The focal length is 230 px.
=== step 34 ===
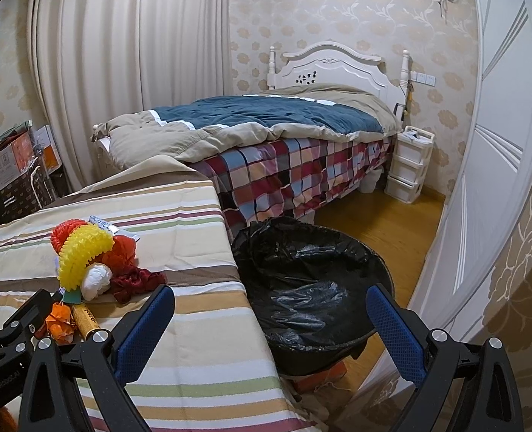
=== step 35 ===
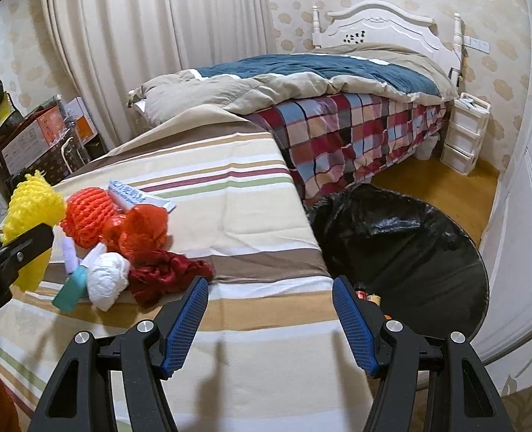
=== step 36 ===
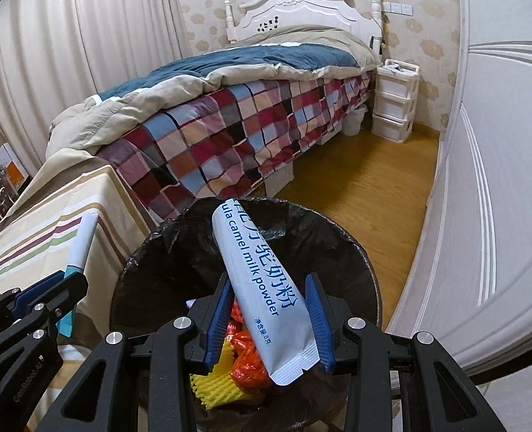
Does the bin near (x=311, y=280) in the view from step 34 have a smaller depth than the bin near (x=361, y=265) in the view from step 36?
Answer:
No
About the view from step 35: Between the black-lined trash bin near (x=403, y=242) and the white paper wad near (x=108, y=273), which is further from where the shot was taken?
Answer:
The black-lined trash bin
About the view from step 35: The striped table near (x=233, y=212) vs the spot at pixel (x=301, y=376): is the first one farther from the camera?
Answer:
Yes
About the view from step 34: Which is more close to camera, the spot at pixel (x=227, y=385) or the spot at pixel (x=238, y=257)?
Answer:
The spot at pixel (x=227, y=385)
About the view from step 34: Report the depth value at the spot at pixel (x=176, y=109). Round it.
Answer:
48 inches
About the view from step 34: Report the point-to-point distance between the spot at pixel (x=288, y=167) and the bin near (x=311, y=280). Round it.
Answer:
20 inches
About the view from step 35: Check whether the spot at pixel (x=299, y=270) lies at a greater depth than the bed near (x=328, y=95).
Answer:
No
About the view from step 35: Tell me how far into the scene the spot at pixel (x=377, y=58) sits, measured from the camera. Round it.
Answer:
50 inches
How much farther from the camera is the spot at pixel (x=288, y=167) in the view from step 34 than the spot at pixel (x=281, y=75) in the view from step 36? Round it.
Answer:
7 inches
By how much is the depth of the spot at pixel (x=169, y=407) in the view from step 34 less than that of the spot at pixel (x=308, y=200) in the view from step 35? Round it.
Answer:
22 inches
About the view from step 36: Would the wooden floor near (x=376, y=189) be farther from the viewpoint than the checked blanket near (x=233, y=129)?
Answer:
Yes
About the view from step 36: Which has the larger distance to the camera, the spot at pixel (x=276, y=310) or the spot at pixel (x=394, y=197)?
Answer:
The spot at pixel (x=394, y=197)
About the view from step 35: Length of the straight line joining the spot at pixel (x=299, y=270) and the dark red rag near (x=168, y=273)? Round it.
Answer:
4 inches
